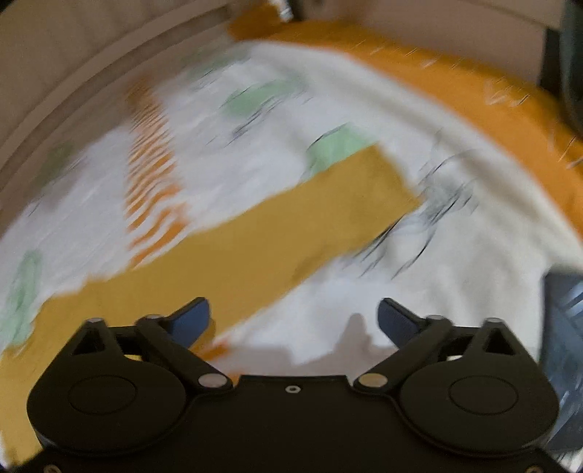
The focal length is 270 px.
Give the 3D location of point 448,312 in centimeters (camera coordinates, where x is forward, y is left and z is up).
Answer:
(13.5, -8.9, -4.3)

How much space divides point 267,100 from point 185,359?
1.085 ft

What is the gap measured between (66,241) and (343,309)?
1.339 ft

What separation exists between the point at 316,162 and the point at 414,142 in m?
0.090

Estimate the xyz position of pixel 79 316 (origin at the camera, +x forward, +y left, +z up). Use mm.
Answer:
(203, 217, -78)

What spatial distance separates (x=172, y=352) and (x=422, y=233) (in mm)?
165

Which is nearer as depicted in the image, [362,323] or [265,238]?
[362,323]

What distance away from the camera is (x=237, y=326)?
16.8 cm

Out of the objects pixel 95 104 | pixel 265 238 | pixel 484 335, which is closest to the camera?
pixel 484 335

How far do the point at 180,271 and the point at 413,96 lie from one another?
0.278 meters

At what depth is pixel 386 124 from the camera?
0.754ft

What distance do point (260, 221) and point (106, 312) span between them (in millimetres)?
169

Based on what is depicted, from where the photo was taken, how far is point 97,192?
34.6cm

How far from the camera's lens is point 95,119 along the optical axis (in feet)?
2.032

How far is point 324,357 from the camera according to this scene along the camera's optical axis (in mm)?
143

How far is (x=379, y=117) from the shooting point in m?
0.236

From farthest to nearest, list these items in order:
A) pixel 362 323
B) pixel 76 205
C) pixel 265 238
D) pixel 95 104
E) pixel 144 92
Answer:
pixel 95 104
pixel 144 92
pixel 76 205
pixel 265 238
pixel 362 323

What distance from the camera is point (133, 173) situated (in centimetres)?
32.9

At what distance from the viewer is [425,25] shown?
0.321m

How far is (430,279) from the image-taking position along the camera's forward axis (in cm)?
15.1

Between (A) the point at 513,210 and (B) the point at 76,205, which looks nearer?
(A) the point at 513,210

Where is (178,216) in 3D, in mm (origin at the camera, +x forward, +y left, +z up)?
(243, 111, 22)

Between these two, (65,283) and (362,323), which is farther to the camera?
(65,283)
